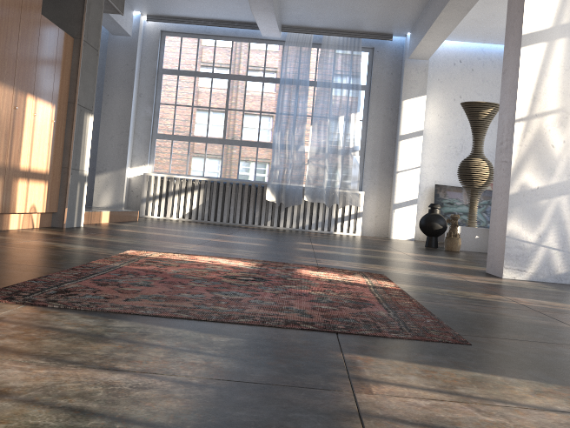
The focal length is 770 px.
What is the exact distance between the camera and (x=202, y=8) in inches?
557

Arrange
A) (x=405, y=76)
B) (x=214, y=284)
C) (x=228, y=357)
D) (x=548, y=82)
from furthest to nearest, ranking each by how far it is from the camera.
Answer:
1. (x=405, y=76)
2. (x=548, y=82)
3. (x=214, y=284)
4. (x=228, y=357)

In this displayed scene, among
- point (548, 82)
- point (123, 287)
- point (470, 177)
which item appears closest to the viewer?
point (123, 287)

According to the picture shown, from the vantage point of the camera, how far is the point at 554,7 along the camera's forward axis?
631 cm

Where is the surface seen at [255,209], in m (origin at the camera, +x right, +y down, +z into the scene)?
(-0.60, -0.10, 15.30)

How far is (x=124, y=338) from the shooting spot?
226cm

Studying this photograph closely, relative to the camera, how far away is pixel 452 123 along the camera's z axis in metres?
15.2

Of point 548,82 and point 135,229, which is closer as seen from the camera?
point 548,82

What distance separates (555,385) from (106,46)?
47.3 feet

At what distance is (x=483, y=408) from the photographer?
1.80 metres

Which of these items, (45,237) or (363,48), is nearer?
(45,237)

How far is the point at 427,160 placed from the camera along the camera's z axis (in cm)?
1522

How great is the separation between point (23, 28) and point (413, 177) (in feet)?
31.0

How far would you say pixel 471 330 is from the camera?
3091 mm

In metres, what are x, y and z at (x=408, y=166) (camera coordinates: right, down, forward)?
(2.39, -0.92, 14.85)

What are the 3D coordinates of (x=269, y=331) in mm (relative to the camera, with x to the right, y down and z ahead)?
(-51, 397, 2616)

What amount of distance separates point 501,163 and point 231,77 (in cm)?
938

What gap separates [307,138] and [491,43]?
4058mm

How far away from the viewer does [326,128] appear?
14.9 metres

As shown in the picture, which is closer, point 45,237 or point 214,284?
point 214,284

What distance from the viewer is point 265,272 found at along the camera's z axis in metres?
4.71

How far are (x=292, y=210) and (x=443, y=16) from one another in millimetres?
5066

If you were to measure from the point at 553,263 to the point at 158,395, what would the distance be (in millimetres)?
5283
